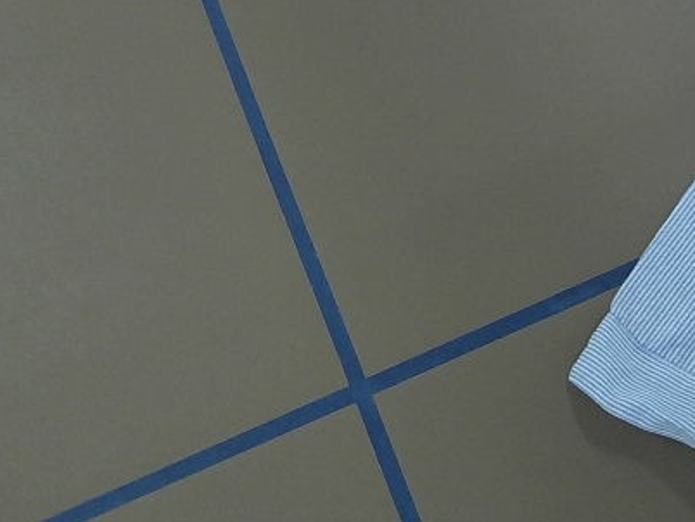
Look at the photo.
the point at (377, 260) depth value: 47.2 cm
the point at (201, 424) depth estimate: 47.4 cm
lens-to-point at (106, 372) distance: 49.3 cm
